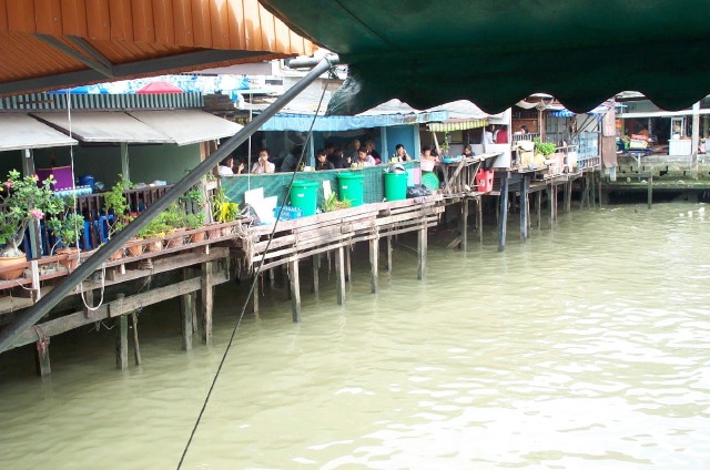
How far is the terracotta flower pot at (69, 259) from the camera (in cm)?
975.8
